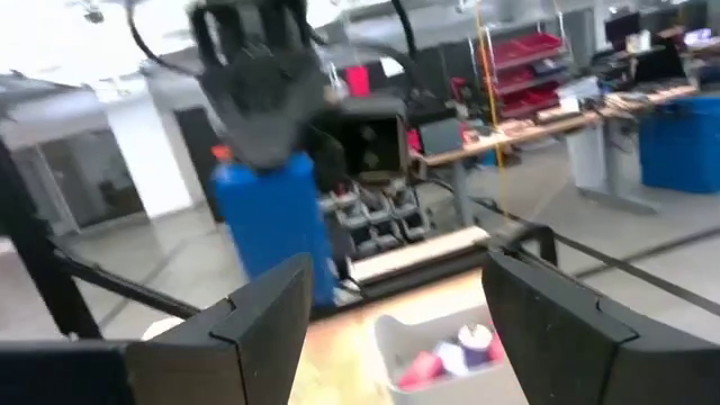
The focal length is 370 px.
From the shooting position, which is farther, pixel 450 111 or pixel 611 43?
pixel 611 43

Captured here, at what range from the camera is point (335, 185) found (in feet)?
0.80

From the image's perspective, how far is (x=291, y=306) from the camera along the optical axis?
8.3 cm

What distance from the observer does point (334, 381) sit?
18.82 inches

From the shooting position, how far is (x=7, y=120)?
177.53 inches

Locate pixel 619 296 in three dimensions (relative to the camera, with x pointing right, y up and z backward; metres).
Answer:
(1.263, -0.452, -1.750)

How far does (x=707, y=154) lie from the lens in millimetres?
2431

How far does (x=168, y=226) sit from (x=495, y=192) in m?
4.34

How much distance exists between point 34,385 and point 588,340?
77mm

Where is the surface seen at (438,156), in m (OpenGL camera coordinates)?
(0.470, 0.287, -2.209)

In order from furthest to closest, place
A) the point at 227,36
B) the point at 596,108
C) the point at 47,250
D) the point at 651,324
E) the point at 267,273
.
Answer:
the point at 596,108 > the point at 47,250 > the point at 227,36 > the point at 267,273 > the point at 651,324

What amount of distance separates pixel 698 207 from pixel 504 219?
1228mm

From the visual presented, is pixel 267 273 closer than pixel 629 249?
Yes

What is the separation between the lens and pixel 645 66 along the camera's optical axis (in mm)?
4366

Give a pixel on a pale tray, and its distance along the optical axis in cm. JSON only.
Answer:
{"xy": [443, 334], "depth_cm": 46.0}

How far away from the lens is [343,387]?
46.3 centimetres

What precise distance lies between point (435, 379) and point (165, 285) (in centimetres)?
354.4

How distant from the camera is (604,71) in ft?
14.52
